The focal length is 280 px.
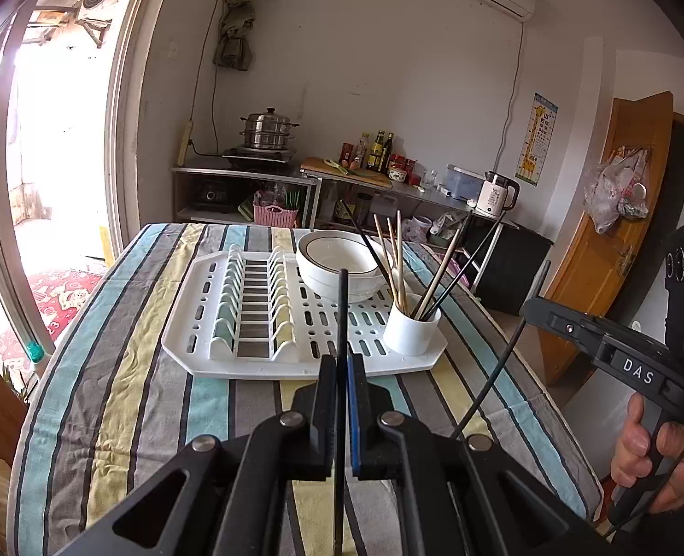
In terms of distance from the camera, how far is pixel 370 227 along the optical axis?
5.609 feet

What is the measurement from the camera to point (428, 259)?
0.698 meters

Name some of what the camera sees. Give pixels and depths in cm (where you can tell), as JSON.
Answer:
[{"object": "kettle", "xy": [496, 193], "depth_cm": 127.9}, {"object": "white drying rack", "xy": [196, 341], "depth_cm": 31.5}, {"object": "black chopstick", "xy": [342, 313]}, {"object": "white cup", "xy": [411, 331], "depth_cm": 35.5}, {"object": "steamer pot", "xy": [266, 131], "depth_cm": 123.8}]

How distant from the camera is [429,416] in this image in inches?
11.88

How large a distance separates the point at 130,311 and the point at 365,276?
0.359 meters

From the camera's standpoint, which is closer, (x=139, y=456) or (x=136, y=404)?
(x=139, y=456)

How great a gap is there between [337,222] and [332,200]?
141 millimetres

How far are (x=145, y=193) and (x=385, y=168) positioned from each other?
1.311 meters

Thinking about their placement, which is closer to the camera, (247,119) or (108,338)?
(108,338)

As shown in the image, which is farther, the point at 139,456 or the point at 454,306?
the point at 454,306

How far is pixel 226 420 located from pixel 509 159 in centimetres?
209.3

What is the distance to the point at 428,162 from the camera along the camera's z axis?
1617mm

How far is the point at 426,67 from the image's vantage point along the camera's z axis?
1.319 metres

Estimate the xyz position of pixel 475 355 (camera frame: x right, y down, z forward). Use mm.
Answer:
(221, 126, 419)

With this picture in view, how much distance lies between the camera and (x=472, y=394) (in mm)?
343

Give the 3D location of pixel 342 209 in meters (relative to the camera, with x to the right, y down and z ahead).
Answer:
(0.003, -0.399, 1.628)

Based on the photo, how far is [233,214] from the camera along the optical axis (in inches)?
53.93

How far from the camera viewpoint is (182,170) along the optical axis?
1.143 meters
